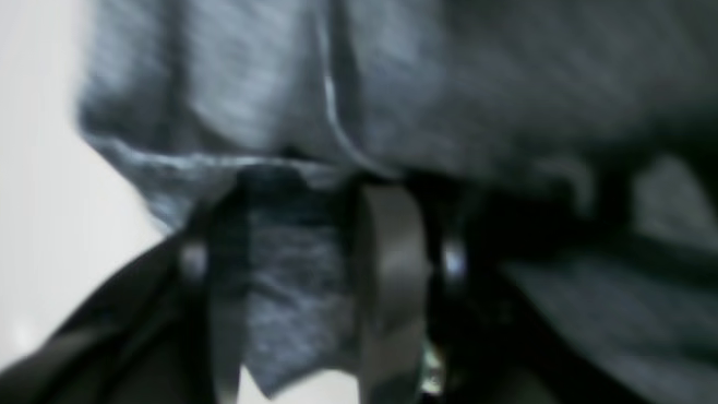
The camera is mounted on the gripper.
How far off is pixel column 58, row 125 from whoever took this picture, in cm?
About 21.9cm.

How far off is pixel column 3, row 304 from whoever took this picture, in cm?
About 27.3cm.

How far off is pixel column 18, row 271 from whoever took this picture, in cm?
About 26.0cm.

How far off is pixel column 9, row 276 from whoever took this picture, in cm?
About 26.5cm.

